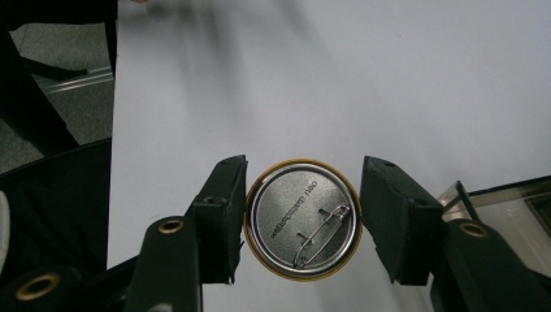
how wide the round pin badge is? 35 mm
Give me the range from the camera to the round pin badge. 85 mm
